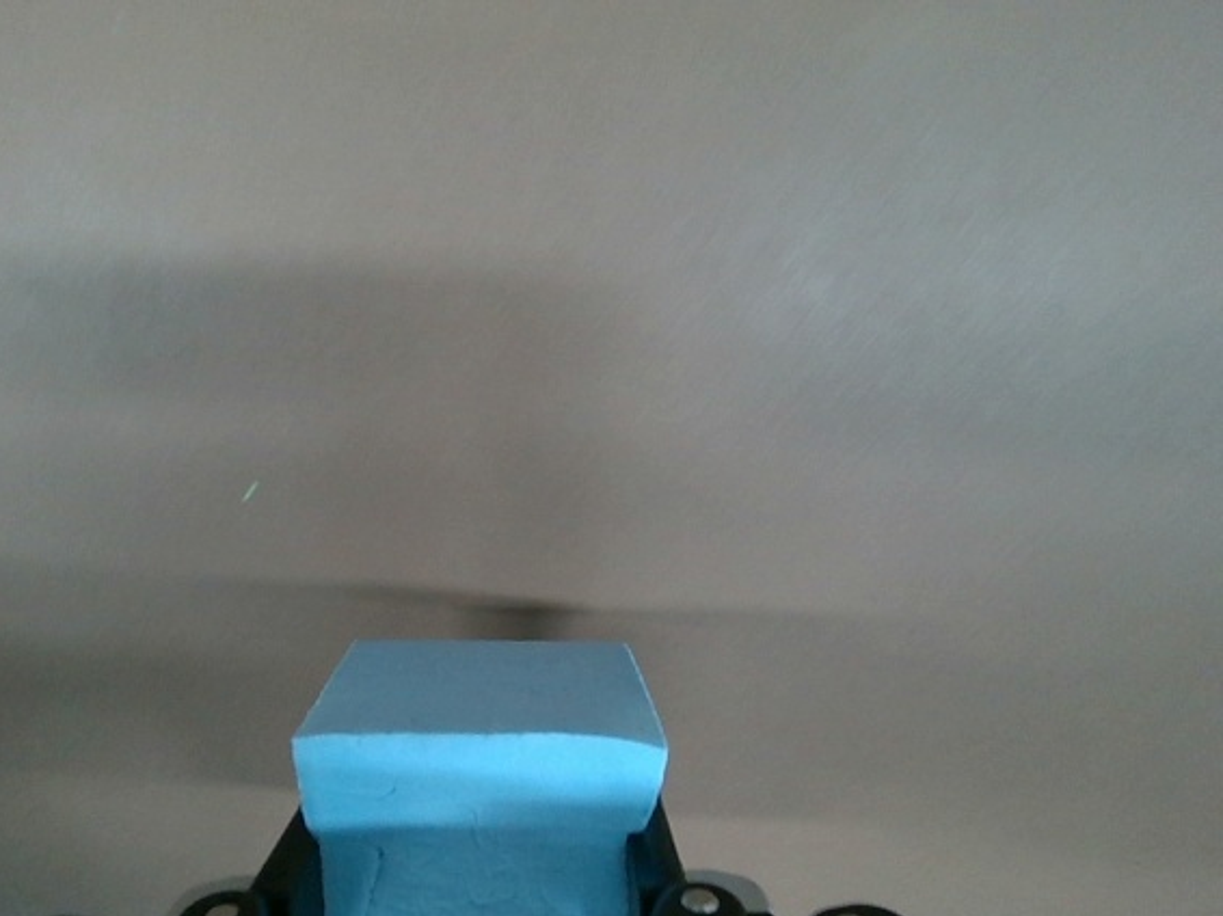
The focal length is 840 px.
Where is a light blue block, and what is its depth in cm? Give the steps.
Position in the image: (480, 776)
Edge pixels: (318, 839), (625, 839)
Apparent size = 625 - 318 = 307 px
Real size ≈ 5.0 cm
Distance = focal length × real size / apparent size = 840 × 5.0 / 307 = 13.7 cm
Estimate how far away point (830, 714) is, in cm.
22.6
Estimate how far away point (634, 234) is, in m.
0.199
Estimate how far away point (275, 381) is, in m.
0.210
